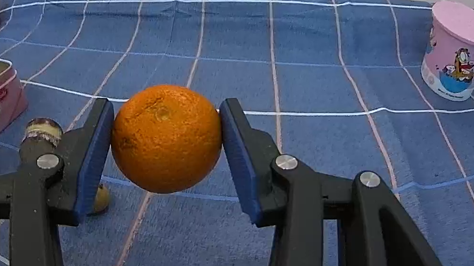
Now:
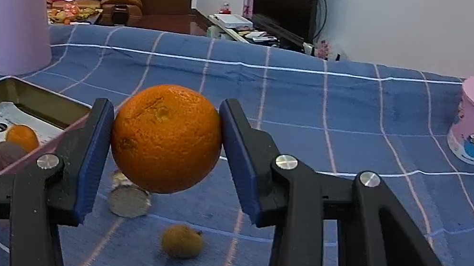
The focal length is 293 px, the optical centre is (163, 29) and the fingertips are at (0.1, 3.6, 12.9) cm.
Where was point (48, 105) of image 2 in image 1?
out of view
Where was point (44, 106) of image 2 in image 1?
out of view
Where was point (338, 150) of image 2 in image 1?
[287, 86]
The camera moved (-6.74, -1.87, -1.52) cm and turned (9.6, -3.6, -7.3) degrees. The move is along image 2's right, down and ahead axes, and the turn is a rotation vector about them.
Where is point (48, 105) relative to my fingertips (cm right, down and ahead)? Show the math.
Match in image 1: out of view, so can't triangulate
Depth ≈ 31.3 cm
Right of the camera ≈ -13.4 cm
Down from the camera ≈ 8.8 cm
From the fingertips = (right, down, depth) − fingertips = (-13.4, 8.8, 31.3) − (0.1, 3.6, 12.9) = (-13.5, 5.2, 18.4) cm
Between the fingers? no
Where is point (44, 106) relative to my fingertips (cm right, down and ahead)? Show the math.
Match in image 1: out of view, so can't triangulate
Depth ≈ 31.6 cm
Right of the camera ≈ -14.0 cm
Down from the camera ≈ 9.0 cm
From the fingertips = (right, down, depth) − fingertips = (-14.0, 9.0, 31.6) − (0.1, 3.6, 12.9) = (-14.1, 5.4, 18.7) cm
Between the fingers? no
